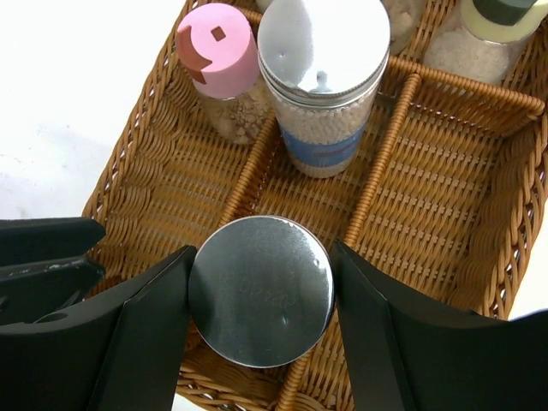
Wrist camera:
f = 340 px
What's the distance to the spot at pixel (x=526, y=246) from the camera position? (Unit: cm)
Roughly 20.8 cm
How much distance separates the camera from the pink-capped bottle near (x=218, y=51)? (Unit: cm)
Roughly 19.8 cm
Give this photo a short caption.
Robot gripper over a wicker basket of seasoning containers
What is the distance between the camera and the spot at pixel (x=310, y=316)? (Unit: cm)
Roughly 12.0 cm
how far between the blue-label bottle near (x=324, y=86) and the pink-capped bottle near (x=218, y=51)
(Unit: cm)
Roughly 8.8 cm
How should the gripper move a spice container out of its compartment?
Grip its sides and lift straight up.
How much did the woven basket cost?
Can't tell from the photo.
